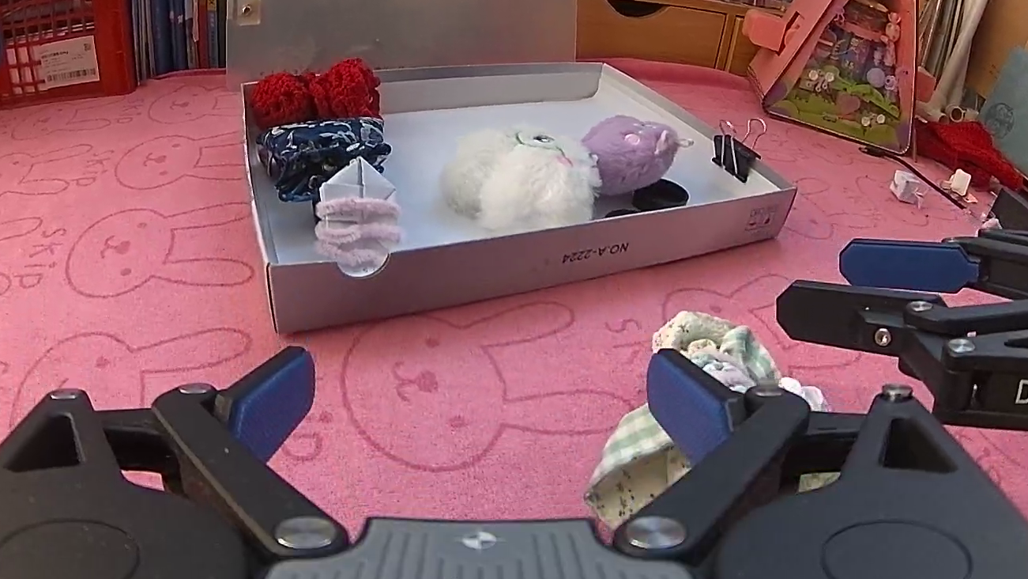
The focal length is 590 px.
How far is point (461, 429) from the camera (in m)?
0.202
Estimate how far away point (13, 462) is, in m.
0.061
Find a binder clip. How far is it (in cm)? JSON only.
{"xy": [735, 155], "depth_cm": 36.1}
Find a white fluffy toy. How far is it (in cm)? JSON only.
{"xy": [515, 180], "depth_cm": 29.2}
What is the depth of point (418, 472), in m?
0.184
